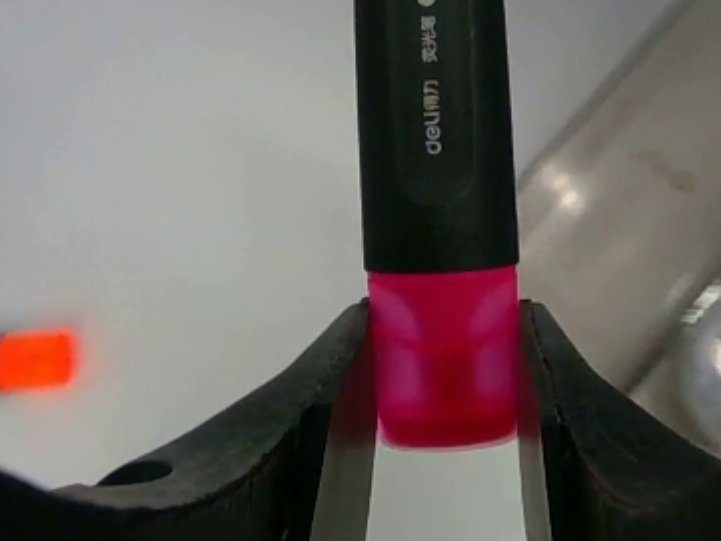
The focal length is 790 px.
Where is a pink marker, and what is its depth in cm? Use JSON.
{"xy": [436, 128], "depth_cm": 12.6}
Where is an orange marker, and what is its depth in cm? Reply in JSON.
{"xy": [30, 358], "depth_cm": 35.8}
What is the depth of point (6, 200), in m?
0.387
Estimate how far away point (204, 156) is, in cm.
37.7
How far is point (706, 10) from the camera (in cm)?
35.6
